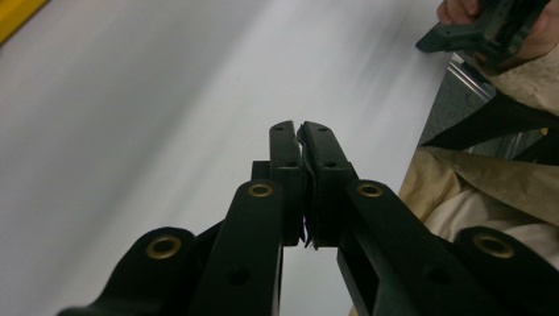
I need the actual distance from the spot at (x=475, y=210) to the spot at (x=315, y=100), not the on-screen one. -> Best guess: 33.9 cm.
is the camera less than 40 cm away from the spot at (x=30, y=235) -> yes
Give me the direct distance from the spot at (x=30, y=235) to the spot at (x=328, y=194). -> Looks like 23.8 cm.
How far is the spot at (x=389, y=208) from me, looking through this camera? -> Approximately 7.0 cm.
